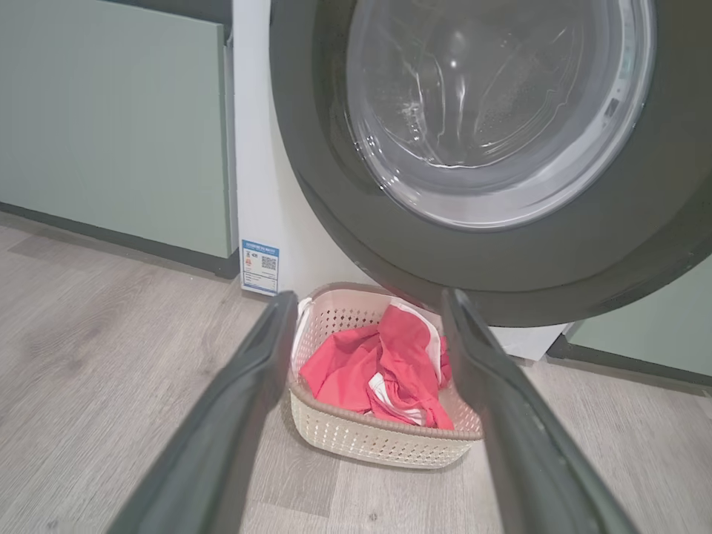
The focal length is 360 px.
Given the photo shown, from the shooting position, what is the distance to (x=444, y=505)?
49.3 centimetres

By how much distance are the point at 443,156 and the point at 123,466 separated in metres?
0.619

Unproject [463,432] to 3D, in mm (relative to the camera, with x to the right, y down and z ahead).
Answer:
(130, 201, 421)

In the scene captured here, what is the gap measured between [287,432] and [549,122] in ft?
1.897

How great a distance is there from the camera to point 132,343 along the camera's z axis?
0.642 meters

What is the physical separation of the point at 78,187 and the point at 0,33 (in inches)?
9.71

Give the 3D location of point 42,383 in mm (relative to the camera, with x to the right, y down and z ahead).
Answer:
(-482, 179, 561)

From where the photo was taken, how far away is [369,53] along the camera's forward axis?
47.2cm

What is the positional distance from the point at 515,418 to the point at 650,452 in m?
0.817

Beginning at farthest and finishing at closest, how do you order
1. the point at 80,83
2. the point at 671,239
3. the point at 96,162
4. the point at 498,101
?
the point at 96,162 → the point at 80,83 → the point at 498,101 → the point at 671,239

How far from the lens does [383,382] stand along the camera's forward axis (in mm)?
535

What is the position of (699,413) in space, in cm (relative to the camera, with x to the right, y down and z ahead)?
(74.4, 31.7, 69.6)

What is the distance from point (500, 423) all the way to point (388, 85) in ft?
1.679

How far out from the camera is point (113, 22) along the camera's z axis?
504 mm

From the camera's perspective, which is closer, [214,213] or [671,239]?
[671,239]

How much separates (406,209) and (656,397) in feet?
2.364

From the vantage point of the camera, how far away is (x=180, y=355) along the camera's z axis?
0.635 meters

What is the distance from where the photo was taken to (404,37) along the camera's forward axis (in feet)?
1.496

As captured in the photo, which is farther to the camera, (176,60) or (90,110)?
(90,110)

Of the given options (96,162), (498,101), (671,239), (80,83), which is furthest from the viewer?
(96,162)

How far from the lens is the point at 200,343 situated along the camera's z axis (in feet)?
2.168

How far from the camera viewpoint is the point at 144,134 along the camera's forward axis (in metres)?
0.591

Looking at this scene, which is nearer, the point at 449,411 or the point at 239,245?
the point at 449,411
